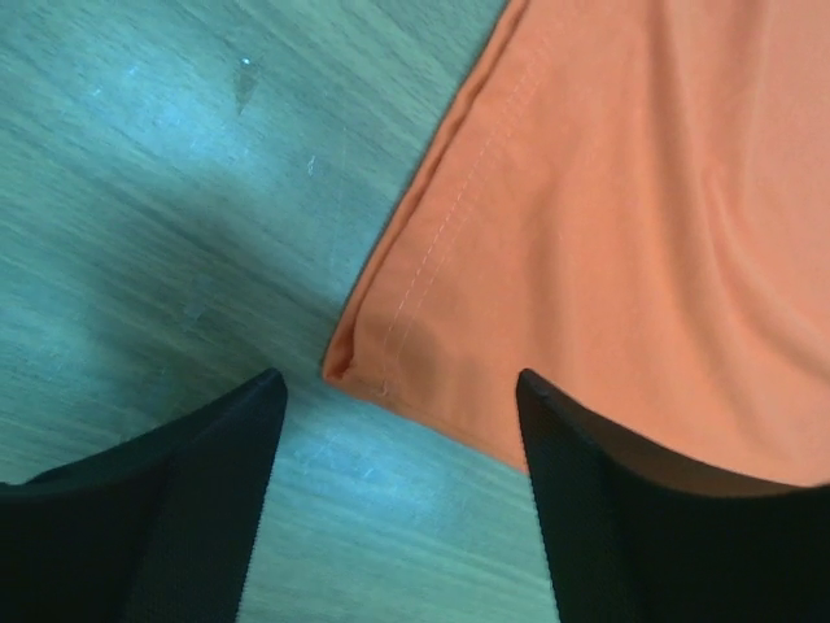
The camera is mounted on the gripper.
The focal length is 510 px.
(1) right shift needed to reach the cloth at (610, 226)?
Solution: Yes
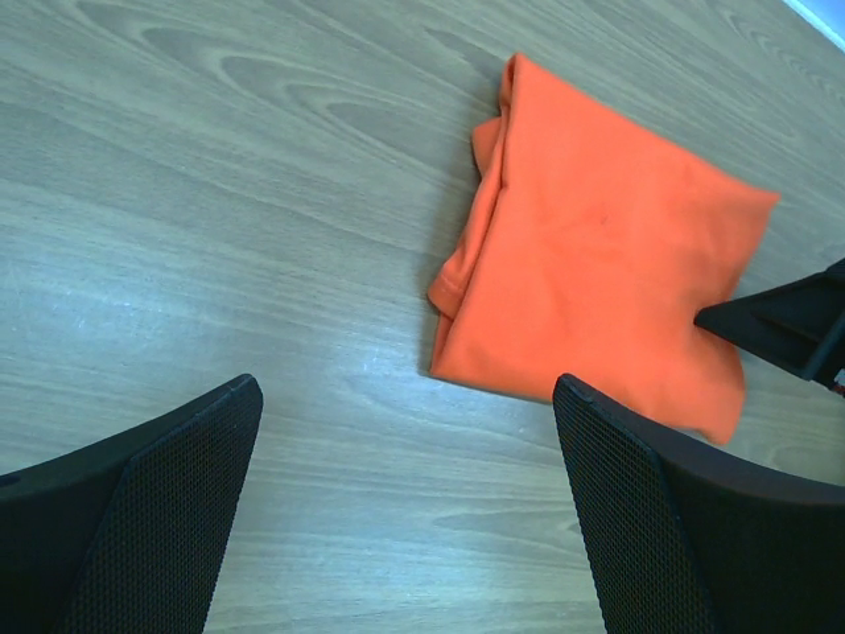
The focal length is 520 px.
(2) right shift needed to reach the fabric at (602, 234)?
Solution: Yes
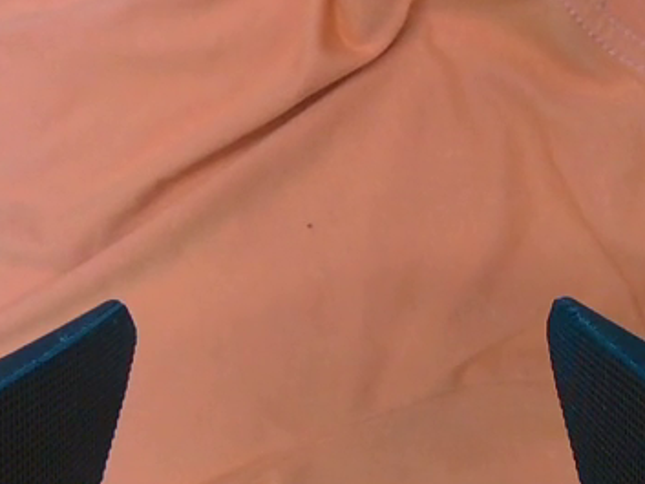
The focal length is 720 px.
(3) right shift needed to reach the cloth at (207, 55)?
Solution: No
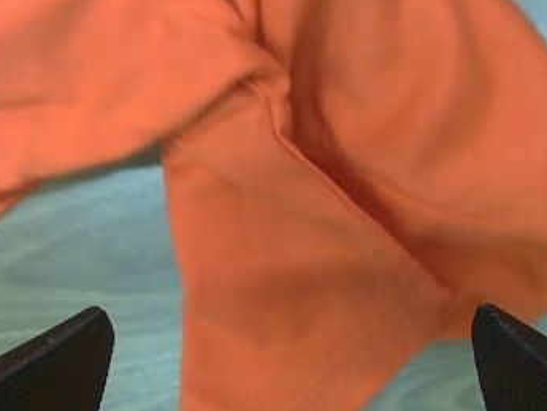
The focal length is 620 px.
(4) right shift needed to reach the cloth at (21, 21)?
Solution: No
